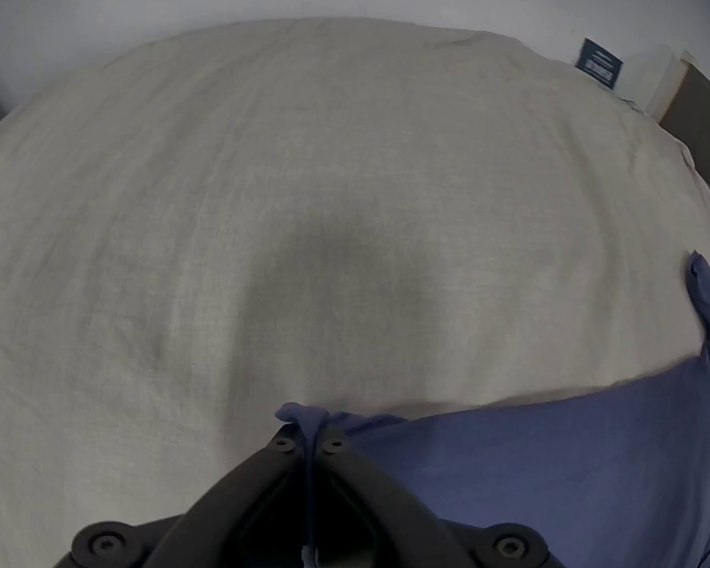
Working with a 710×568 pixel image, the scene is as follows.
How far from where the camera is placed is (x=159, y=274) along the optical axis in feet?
0.434

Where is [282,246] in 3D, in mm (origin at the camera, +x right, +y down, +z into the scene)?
(-37, -20, 147)

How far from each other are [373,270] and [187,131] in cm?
19.2

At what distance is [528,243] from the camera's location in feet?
0.544

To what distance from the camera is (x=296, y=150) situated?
183 millimetres

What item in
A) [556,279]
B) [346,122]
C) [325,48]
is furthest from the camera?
[325,48]

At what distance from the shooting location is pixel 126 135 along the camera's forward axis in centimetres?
19.4

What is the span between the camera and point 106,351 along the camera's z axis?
4.32 inches

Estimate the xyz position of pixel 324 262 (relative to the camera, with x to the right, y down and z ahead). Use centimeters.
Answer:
(-1.5, -1.1, 14.5)

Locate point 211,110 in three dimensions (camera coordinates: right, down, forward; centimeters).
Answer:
(-12.1, -15.8, 20.9)

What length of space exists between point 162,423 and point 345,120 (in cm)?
23.2

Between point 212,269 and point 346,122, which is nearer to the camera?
point 212,269

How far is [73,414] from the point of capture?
9.2 cm

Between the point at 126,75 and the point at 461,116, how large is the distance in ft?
1.605

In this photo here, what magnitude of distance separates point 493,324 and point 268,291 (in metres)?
0.114

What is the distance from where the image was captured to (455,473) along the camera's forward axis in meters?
0.119

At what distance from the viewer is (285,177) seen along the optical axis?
0.557 ft

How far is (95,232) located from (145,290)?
7.6 centimetres

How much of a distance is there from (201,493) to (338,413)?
7.1cm

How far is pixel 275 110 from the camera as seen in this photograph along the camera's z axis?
8.22 inches

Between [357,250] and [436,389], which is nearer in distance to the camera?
[436,389]

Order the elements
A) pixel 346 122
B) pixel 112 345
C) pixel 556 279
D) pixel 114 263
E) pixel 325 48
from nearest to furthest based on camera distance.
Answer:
pixel 112 345 < pixel 114 263 < pixel 556 279 < pixel 346 122 < pixel 325 48

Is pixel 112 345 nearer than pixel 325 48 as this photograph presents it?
Yes
